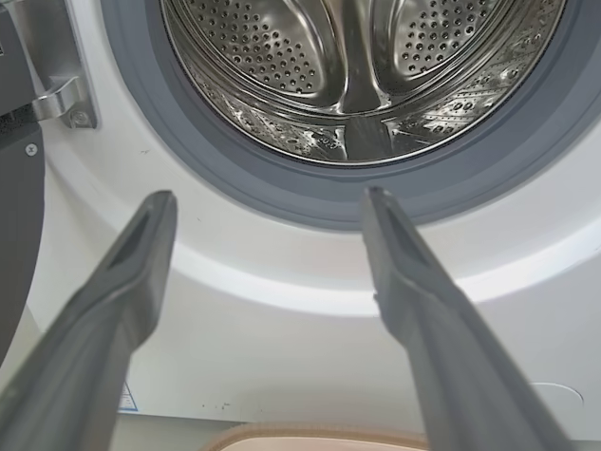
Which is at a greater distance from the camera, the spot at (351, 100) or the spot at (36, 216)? the spot at (351, 100)
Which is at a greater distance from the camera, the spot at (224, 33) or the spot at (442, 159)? the spot at (224, 33)
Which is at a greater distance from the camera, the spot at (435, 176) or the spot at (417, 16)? the spot at (417, 16)
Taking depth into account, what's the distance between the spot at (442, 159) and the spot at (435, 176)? roughly 0.9 inches
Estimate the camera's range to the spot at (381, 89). roughly 28.3 inches
